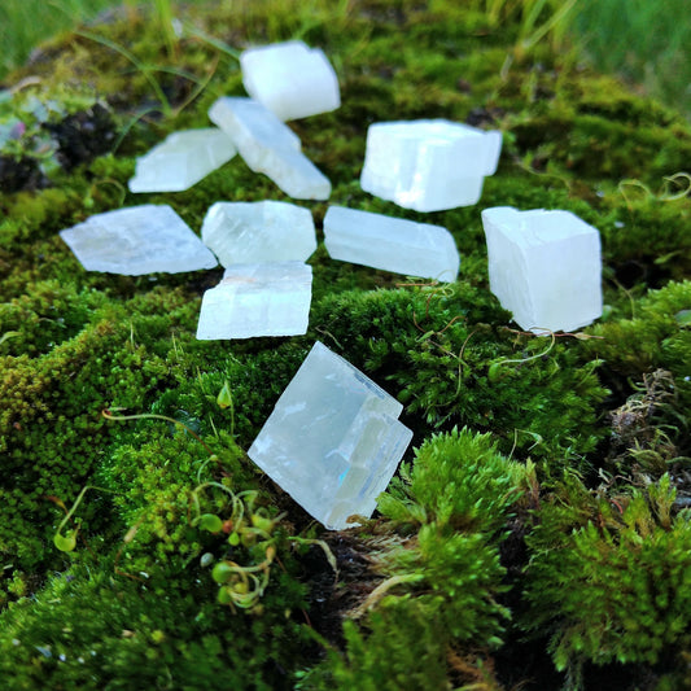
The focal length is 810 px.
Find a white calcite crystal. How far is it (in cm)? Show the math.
Pixel: (332, 440)
Edge pixels: (327, 348), (337, 529)
Apparent size = sqrt((337 - 327)^2 + (529 - 348)^2) = 181 px
True size ≈ 2.9 cm
Depth = focal length * true size / apparent size = 810 * 2.9 / 181 = 13.0 cm
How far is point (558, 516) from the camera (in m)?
0.121
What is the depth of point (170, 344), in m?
0.150
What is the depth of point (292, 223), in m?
0.166
